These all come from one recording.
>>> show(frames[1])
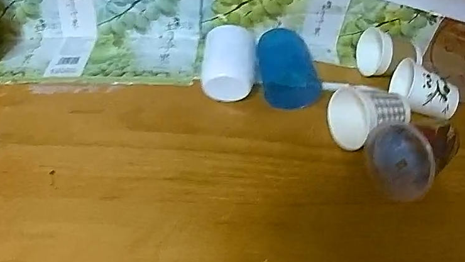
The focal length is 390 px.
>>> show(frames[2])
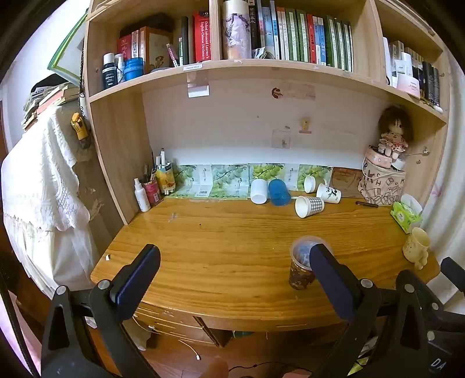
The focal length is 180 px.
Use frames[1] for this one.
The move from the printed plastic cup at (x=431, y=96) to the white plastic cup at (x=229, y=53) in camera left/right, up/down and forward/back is 26.6 cm to the left, 4.2 cm up and 0.1 cm back.
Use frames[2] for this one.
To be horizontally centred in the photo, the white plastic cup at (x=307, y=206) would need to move left.
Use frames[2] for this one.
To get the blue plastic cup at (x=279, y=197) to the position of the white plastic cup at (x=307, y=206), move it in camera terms 7.1 cm to the right, 2.8 cm down and 8.5 cm back.
